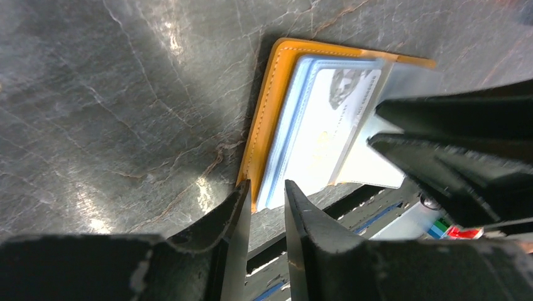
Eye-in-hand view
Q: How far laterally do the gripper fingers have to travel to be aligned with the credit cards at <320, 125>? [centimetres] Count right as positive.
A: 3.0
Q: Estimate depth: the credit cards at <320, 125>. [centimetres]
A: 15.2
